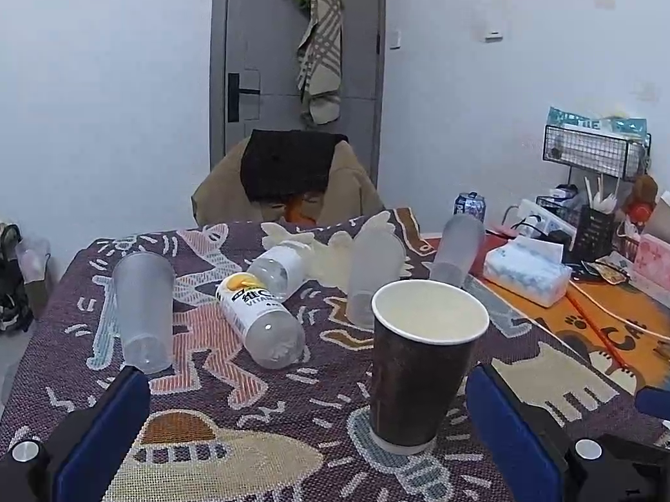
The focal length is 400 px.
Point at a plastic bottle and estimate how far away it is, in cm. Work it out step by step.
Position in the image: (272, 334)
Edge pixels: (239, 335), (281, 303)
Size in pixels = √((281 − 239)² + (335 − 303)²) = 53 px
Physical size ≈ 5.6 cm
Depth = focal length × physical size ÷ size in pixels = 400 × 5.6 ÷ 53 = 42.3 cm
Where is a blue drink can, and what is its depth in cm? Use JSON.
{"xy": [468, 203], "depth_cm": 72.9}
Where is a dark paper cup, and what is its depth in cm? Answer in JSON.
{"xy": [429, 325], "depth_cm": 26.6}
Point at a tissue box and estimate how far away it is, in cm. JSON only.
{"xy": [515, 267], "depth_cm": 58.7}
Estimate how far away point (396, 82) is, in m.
1.83
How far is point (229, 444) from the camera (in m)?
0.31
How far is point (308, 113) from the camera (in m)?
1.82
